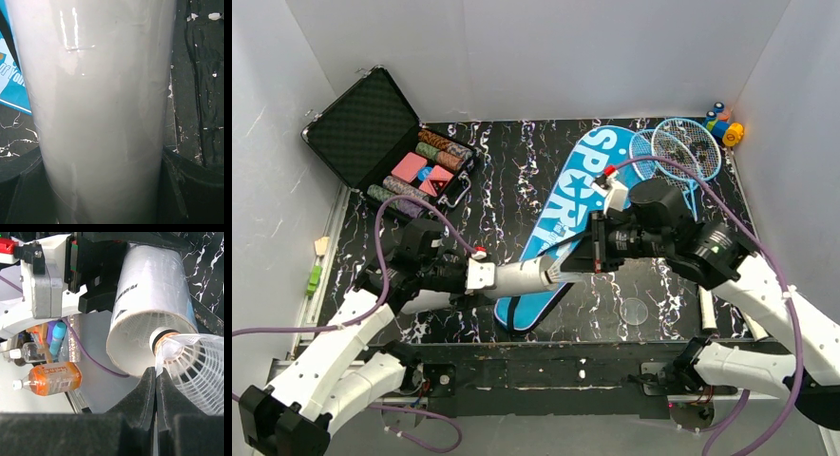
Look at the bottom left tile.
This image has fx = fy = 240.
more remote of the spot at x=150, y=324 and the spot at x=146, y=407: the spot at x=150, y=324
Euclidean distance the tube at x=151, y=299 to the spot at x=39, y=404: 2581 mm
depth to the tube at x=151, y=299: 160 mm
